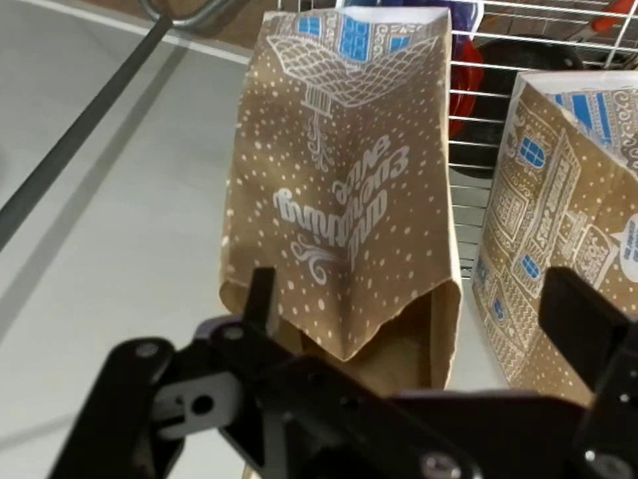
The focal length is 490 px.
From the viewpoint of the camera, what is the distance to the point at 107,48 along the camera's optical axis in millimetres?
1214

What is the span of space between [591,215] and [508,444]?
380mm

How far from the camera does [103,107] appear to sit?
774 mm

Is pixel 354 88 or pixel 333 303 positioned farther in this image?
pixel 354 88

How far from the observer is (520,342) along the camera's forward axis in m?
0.530

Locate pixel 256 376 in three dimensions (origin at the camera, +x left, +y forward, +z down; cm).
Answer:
(1.3, 9.7, 2.7)

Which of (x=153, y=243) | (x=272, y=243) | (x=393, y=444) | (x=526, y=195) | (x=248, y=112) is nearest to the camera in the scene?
(x=393, y=444)

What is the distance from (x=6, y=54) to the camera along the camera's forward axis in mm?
1099

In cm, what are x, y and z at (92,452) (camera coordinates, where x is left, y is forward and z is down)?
(3.8, 8.1, 3.5)

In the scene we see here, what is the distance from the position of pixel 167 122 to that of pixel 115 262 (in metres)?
0.419

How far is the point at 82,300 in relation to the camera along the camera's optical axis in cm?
68.9

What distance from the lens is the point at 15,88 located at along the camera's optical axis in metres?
1.012

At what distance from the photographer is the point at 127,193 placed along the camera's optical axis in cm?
86.8

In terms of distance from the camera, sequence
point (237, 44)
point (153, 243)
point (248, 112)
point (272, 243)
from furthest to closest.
point (237, 44)
point (153, 243)
point (248, 112)
point (272, 243)

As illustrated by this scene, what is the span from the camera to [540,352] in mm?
488

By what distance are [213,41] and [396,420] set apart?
1.477 meters

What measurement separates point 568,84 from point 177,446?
0.511 metres

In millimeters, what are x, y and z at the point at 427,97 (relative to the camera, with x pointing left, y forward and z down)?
(-71, 317, -92)

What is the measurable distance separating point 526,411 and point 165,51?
4.520ft

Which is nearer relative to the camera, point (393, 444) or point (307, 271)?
point (393, 444)

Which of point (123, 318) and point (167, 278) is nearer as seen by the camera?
point (123, 318)

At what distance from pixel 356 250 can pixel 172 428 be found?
0.181 metres

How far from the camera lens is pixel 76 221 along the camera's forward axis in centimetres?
79.2
